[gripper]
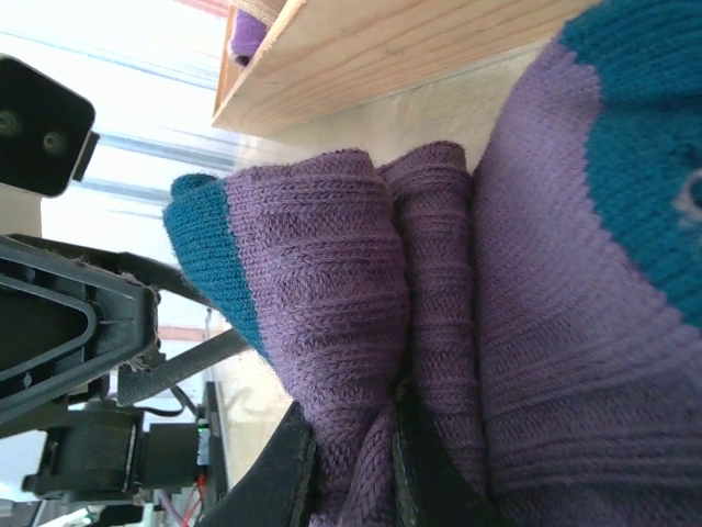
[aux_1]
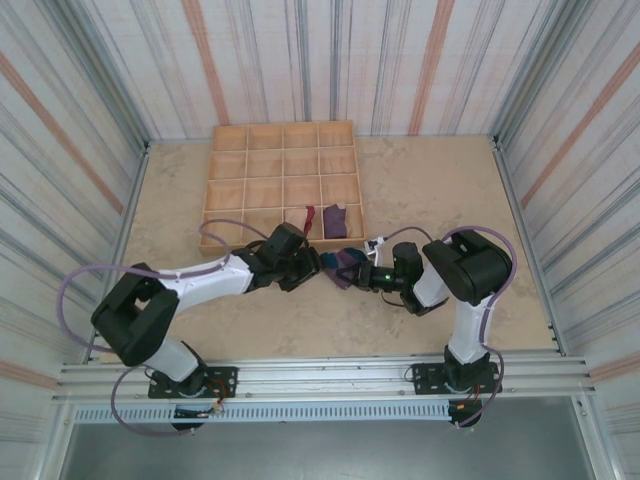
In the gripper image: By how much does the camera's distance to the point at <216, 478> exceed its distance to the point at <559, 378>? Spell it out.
Thirty-two centimetres

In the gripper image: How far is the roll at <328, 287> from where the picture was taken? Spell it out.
Seven centimetres

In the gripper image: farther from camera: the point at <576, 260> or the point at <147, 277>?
The point at <147, 277>

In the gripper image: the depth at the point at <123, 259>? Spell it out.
Seventeen centimetres

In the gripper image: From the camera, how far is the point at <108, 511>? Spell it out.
Thirty-eight centimetres

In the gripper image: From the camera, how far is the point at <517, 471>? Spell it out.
Eight centimetres

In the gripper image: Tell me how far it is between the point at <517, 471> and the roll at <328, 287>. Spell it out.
Five centimetres

